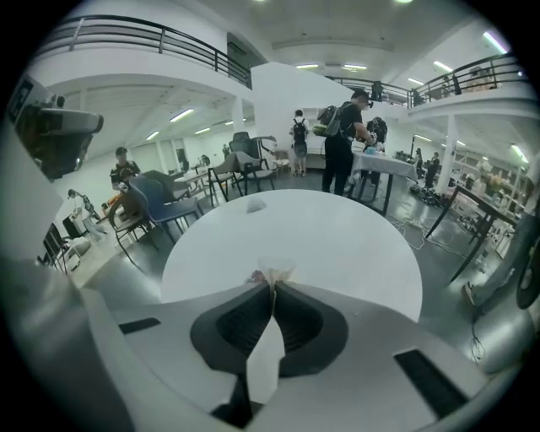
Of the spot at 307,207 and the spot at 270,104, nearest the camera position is the spot at 307,207.
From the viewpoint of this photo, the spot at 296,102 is 3.0 m away.
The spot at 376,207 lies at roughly 1.7 m from the camera.
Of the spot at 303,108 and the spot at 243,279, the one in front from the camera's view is the spot at 243,279.
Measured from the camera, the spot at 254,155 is 2.8 m away.
